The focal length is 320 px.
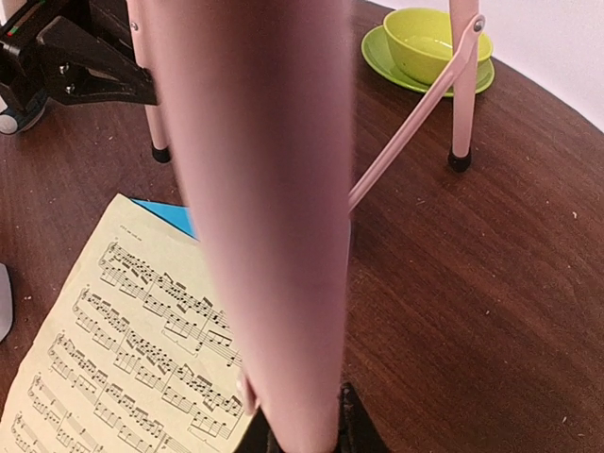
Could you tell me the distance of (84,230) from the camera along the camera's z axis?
25.0cm

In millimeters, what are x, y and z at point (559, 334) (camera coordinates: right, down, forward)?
(186, 81, 175)

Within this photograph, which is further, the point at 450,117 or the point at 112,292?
the point at 450,117

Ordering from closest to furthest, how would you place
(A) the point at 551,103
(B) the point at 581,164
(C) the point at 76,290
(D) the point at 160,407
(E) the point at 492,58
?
(D) the point at 160,407 → (C) the point at 76,290 → (B) the point at 581,164 → (A) the point at 551,103 → (E) the point at 492,58

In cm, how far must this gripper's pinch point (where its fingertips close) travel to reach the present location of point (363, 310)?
11.6

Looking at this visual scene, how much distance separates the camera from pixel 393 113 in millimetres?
281

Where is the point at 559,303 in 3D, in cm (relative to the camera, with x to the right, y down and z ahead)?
(19.2, 6.0, 18.6)

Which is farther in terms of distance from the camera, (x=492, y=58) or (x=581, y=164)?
(x=492, y=58)

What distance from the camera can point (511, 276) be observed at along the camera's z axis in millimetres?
200

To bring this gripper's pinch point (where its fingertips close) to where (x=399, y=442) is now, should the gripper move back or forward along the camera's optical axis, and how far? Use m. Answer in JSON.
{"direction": "back", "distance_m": 0.031}

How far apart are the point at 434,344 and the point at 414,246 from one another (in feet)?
0.232

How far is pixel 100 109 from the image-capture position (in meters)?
0.335

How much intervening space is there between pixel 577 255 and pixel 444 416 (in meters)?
0.173

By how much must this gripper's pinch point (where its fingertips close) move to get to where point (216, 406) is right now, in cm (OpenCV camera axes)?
(-5.9, 6.2, 8.5)

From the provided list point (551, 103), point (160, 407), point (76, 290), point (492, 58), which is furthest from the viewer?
point (492, 58)

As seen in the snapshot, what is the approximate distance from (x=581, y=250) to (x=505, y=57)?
0.279 meters

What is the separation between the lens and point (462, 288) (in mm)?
202

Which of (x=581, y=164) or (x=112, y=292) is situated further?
(x=581, y=164)

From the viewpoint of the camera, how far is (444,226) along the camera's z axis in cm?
22.4

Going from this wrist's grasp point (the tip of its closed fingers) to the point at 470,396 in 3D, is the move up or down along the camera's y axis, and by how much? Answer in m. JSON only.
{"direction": "down", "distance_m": 0.056}

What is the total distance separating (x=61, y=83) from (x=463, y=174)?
30.0 cm

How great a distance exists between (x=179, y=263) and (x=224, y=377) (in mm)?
90

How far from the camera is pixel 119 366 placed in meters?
0.192

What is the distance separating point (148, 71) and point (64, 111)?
1.122 feet

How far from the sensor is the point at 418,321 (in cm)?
19.5

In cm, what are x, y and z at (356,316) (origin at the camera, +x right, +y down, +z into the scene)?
(3.2, 6.0, 20.1)

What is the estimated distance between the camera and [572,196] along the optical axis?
0.225 metres
